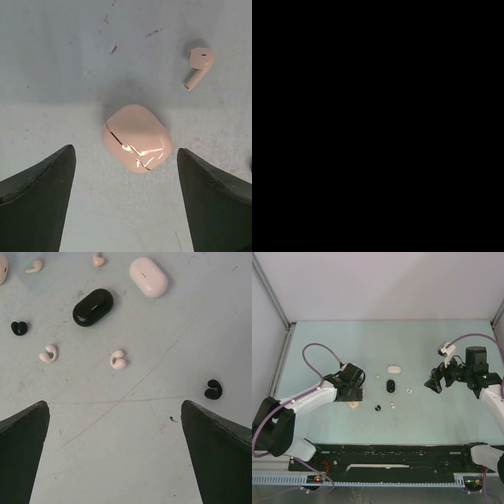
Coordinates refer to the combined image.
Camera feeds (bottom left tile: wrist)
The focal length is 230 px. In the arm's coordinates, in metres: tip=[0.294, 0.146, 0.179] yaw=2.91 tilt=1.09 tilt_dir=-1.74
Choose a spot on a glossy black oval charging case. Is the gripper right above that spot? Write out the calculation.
Glossy black oval charging case: pixel (93, 306)
Spot straight below the gripper: (131, 415)
Error right in the image ≈ -0.050 m
Error up in the image ≈ 0.154 m
Image right, in the arm's axes = (cos(yaw), sin(yaw)) = (cos(2.91), sin(2.91)) = (-0.973, 0.230)
Image up, in the arm's axes = (-sin(yaw), cos(yaw)) = (-0.230, -0.973)
Move = error right * image right + error up * image up = -0.050 * (-0.973, 0.230) + 0.154 * (-0.230, -0.973) = (0.013, -0.161) m
Target = tip + move = (0.294, 0.146) + (0.013, -0.161) = (0.307, -0.015) m
Distance to move = sqrt(0.013^2 + (-0.161)^2) = 0.162 m
Lined up (within 0.02 m)? 0.162 >= 0.02, so no
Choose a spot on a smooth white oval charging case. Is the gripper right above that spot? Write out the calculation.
Smooth white oval charging case: pixel (148, 277)
Spot straight below the gripper: (131, 415)
Error right in the image ≈ 0.031 m
Error up in the image ≈ 0.194 m
Image right, in the arm's axes = (cos(yaw), sin(yaw)) = (cos(2.91), sin(2.91)) = (-0.973, 0.230)
Image up, in the arm's axes = (-sin(yaw), cos(yaw)) = (-0.230, -0.973)
Move = error right * image right + error up * image up = 0.031 * (-0.973, 0.230) + 0.194 * (-0.230, -0.973) = (-0.075, -0.182) m
Target = tip + move = (0.294, 0.146) + (-0.075, -0.182) = (0.219, -0.036) m
Distance to move = sqrt((-0.075)^2 + (-0.182)^2) = 0.197 m
Lined up (within 0.02 m)? 0.197 >= 0.02, so no
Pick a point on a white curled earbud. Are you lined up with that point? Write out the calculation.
White curled earbud: pixel (118, 359)
Spot straight below the gripper: (131, 415)
Error right in the image ≈ -0.015 m
Error up in the image ≈ 0.078 m
Image right, in the arm's axes = (cos(yaw), sin(yaw)) = (cos(2.91), sin(2.91)) = (-0.973, 0.230)
Image up, in the arm's axes = (-sin(yaw), cos(yaw)) = (-0.230, -0.973)
Move = error right * image right + error up * image up = -0.015 * (-0.973, 0.230) + 0.078 * (-0.230, -0.973) = (-0.003, -0.079) m
Target = tip + move = (0.294, 0.146) + (-0.003, -0.079) = (0.291, 0.067) m
Distance to move = sqrt((-0.003)^2 + (-0.079)^2) = 0.079 m
Lined up (within 0.02 m)? 0.079 >= 0.02, so no
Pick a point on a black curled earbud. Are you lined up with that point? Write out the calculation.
Black curled earbud: pixel (213, 389)
Spot straight below the gripper: (131, 415)
Error right in the image ≈ 0.112 m
Error up in the image ≈ 0.032 m
Image right, in the arm's axes = (cos(yaw), sin(yaw)) = (cos(2.91), sin(2.91)) = (-0.973, 0.230)
Image up, in the arm's axes = (-sin(yaw), cos(yaw)) = (-0.230, -0.973)
Move = error right * image right + error up * image up = 0.112 * (-0.973, 0.230) + 0.032 * (-0.230, -0.973) = (-0.116, -0.005) m
Target = tip + move = (0.294, 0.146) + (-0.116, -0.005) = (0.178, 0.141) m
Distance to move = sqrt((-0.116)^2 + (-0.005)^2) = 0.116 m
Lined up (within 0.02 m)? 0.116 >= 0.02, so no
